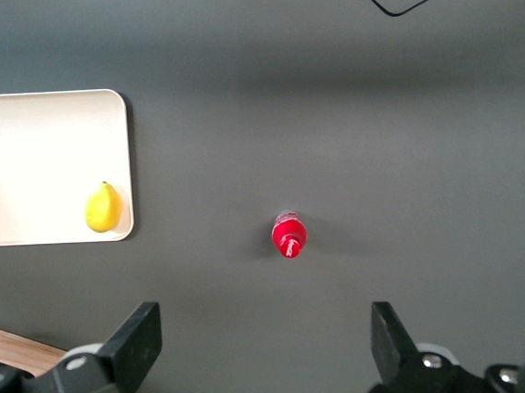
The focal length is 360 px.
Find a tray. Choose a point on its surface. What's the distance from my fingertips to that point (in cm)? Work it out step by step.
Where the fingertips would meet: pixel (262, 308), depth ≈ 15.5 cm
Tray: pixel (52, 144), depth ≈ 62.9 cm
Forward = object depth − fingertip depth = 62.9 − 15.5 = 47.4 cm
Right of the fingertips ≈ -40.2 cm
Down from the fingertips ≈ -12.7 cm
Straight-line distance = √(forward² + right² + down²) = √(47.4² + (-40.2)² + (-12.7)²) = 63.4 cm
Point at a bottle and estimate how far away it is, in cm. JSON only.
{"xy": [289, 232], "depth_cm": 47.3}
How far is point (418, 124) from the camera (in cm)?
62.8
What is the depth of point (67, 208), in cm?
63.3
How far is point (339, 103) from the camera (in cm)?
62.6
